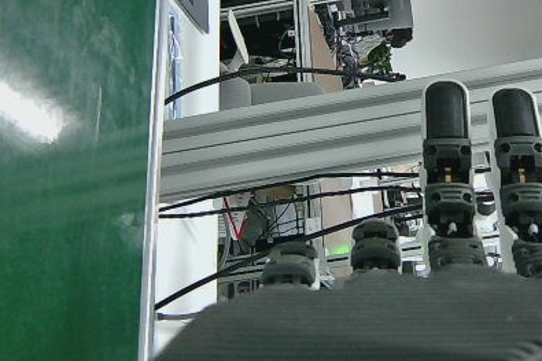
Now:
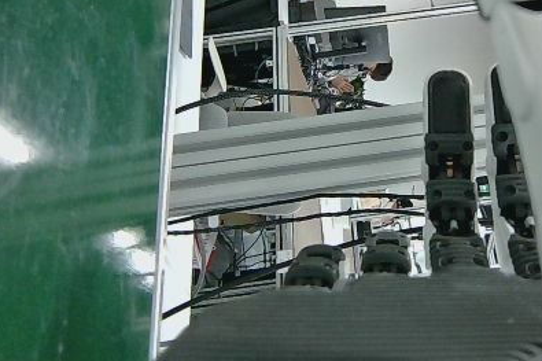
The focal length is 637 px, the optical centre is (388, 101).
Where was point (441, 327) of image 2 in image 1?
on the gripper
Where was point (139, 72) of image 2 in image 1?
[119, 64]
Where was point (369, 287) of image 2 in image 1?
on the gripper
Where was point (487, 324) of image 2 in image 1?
on the gripper
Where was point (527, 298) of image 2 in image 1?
on the gripper
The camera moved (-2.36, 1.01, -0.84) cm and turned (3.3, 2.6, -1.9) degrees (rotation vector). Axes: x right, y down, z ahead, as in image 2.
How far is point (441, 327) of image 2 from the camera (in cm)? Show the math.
Match in image 1: it moves with the camera, so can't triangulate
Estimated depth: about 10.1 cm
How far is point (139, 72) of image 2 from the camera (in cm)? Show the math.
Match in image 1: (119, 64)
Lens distortion: small
Without the rotation = (119, 64) rotated by (-3.3, -2.6, 1.9) degrees = (86, 91)
Parallax in x = 86 - 139 = -53 px
Pixels from centre = 86 - 388 = -302 px
Depth = (focal length * move right - pixels from centre * move ahead) / parallax = (637 * (-2.36) - (-302) * (-0.84)) / (-53) = (-1503.32 - 253.68) / (-53) = -1757 / (-53) = 33.2 cm
